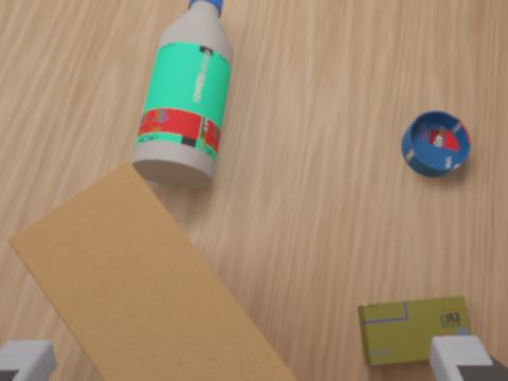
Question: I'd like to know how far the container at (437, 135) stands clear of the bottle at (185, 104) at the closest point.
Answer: 16.5 centimeters

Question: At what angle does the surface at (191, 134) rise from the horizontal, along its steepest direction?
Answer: 25°

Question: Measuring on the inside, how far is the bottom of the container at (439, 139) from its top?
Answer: 2.0 centimeters

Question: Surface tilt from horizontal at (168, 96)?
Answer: 16°

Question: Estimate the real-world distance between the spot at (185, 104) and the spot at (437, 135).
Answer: 23.9 centimeters

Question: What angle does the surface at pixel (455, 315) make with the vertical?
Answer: 90°

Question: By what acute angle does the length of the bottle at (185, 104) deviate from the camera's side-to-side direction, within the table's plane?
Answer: 82°

